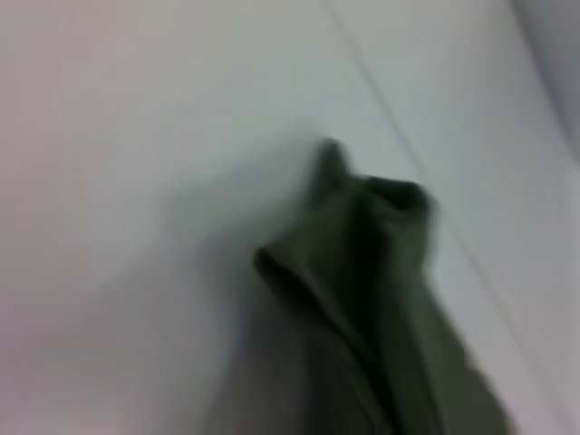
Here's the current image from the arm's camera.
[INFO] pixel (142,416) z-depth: 185mm
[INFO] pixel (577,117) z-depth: 801mm
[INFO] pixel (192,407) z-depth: 203mm
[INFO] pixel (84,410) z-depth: 170mm
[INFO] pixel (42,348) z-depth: 164mm
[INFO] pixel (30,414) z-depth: 157mm
